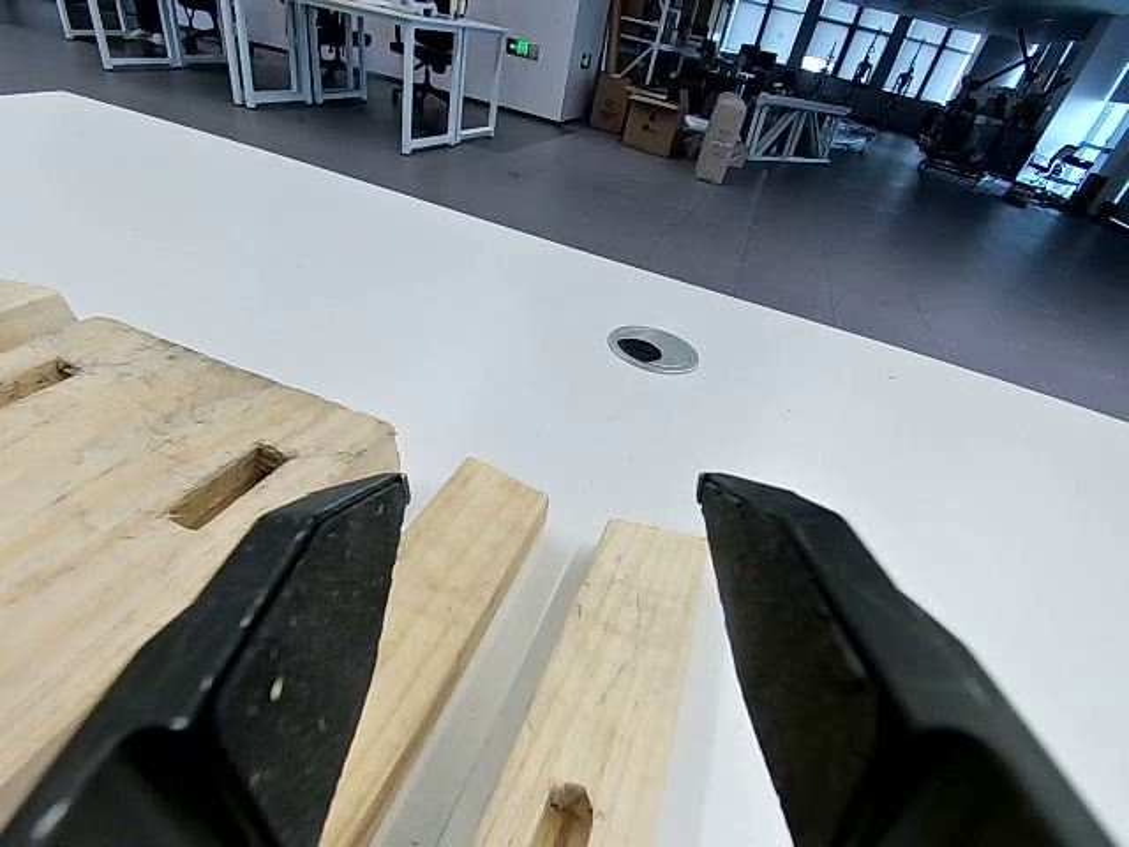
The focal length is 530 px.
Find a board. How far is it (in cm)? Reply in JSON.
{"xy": [583, 780], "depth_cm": 12.2}
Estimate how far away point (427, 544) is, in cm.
16.9
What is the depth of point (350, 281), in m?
0.345
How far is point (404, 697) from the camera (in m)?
0.135
